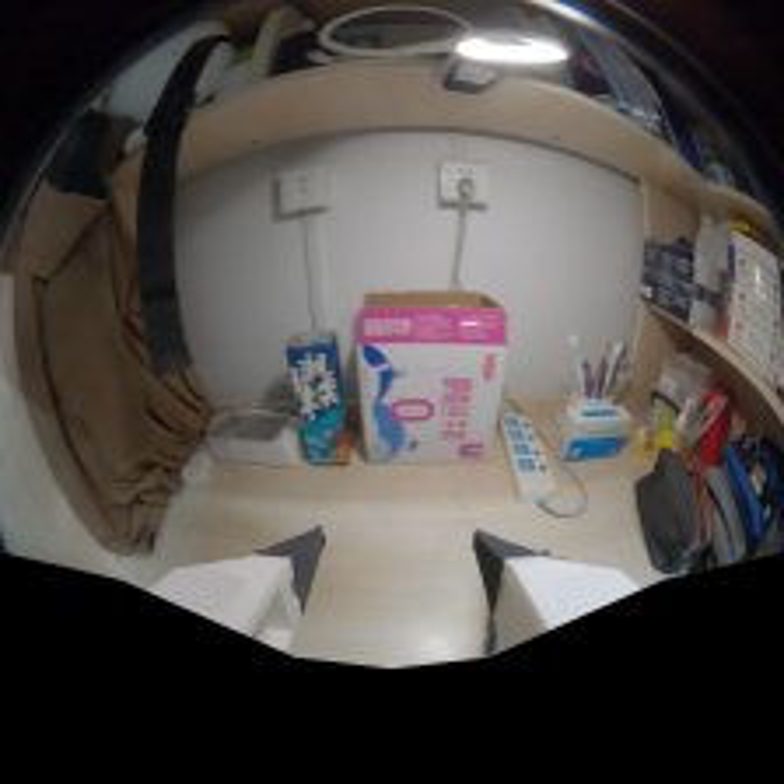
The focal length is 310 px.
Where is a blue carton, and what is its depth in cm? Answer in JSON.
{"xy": [313, 362], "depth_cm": 44.1}
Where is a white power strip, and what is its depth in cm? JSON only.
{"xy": [533, 474], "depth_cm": 45.6}
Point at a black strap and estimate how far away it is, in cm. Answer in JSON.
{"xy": [166, 344], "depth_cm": 26.0}
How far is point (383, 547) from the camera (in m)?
0.395
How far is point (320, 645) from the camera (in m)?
0.262
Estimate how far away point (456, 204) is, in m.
0.488
